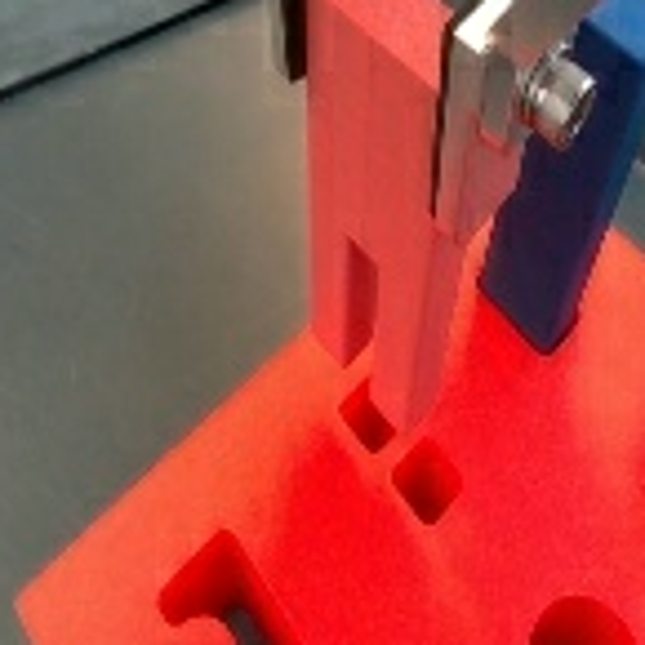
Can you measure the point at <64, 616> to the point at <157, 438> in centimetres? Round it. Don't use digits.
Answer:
nine centimetres
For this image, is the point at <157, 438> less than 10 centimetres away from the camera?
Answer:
no
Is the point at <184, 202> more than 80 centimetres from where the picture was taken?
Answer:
no
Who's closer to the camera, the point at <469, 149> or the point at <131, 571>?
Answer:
the point at <469, 149>
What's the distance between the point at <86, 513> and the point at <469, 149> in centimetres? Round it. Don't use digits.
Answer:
twenty-one centimetres
